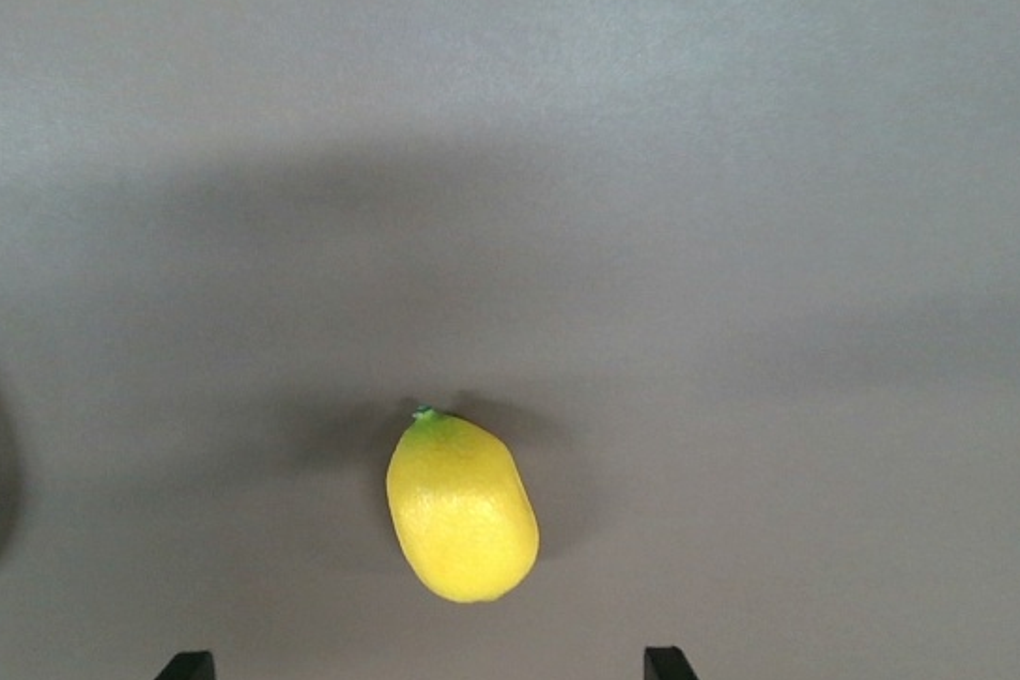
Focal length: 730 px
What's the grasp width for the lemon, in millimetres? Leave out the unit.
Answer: 56
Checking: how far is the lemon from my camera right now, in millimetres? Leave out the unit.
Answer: 299
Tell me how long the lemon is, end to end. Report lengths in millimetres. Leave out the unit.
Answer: 88
